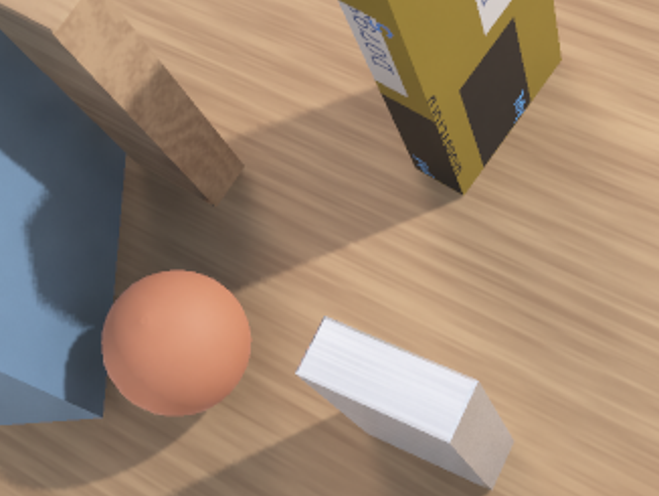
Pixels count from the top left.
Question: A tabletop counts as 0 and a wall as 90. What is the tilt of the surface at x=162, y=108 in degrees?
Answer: 90 deg

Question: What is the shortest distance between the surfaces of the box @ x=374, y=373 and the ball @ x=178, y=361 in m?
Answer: 0.04 meters

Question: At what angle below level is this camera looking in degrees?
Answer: 62 deg

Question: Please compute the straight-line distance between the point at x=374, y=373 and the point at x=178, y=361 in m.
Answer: 0.07 meters

